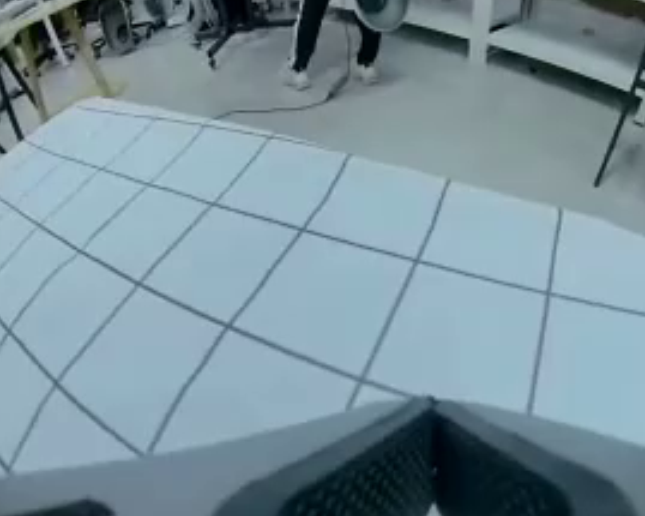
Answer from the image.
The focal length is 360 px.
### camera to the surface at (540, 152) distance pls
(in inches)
45.5 in.

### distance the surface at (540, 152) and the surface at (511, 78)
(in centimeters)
Around 68.1 cm, point to point.

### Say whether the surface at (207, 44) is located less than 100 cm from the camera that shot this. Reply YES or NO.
NO

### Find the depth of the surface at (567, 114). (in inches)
About 50.8 in.

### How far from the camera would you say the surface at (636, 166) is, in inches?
Depth: 39.9 in.

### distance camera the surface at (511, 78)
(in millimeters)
1550 mm from the camera.

